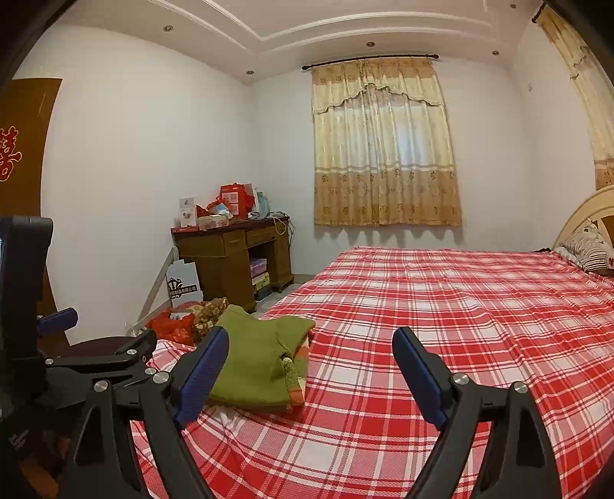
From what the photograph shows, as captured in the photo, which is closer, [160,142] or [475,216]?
[160,142]

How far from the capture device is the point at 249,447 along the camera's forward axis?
0.767 ft

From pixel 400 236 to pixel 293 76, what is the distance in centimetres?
226.0

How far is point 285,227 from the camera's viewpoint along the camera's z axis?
2.462 metres

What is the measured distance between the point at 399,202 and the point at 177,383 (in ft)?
7.483

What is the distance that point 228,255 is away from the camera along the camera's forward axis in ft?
5.480

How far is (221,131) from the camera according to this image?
83.90 inches

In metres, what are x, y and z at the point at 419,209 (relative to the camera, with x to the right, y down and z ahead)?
(1.042, -0.531, 2.022)

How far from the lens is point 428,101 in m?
1.691

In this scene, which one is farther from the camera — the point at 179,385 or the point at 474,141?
the point at 474,141

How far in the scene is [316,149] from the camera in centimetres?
225.6

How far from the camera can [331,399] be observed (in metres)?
0.320

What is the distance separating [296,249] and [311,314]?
2.055 meters

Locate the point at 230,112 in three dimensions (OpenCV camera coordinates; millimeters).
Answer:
(-902, -1748, 2182)

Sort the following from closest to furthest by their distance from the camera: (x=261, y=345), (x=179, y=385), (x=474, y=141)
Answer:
1. (x=179, y=385)
2. (x=261, y=345)
3. (x=474, y=141)

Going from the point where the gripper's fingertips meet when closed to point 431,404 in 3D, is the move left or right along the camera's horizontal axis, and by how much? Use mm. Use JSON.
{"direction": "right", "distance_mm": 50}

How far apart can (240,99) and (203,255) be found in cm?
205.3

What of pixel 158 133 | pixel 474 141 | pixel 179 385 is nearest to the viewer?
pixel 179 385

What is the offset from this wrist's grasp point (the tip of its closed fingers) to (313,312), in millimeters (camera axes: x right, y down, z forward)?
(10, 88, 490)

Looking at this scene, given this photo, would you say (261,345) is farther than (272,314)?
No

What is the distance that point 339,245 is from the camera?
8.038 ft

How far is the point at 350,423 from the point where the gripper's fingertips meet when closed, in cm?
23.6

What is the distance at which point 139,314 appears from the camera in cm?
142.0

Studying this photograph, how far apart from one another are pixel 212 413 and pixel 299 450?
0.148 m

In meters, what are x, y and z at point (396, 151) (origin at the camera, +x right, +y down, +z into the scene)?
(0.836, -1.086, 1.971)

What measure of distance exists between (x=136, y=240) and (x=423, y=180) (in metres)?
2.496

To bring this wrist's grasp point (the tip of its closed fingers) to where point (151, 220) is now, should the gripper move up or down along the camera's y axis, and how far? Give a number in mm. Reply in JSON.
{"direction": "up", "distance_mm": 379}
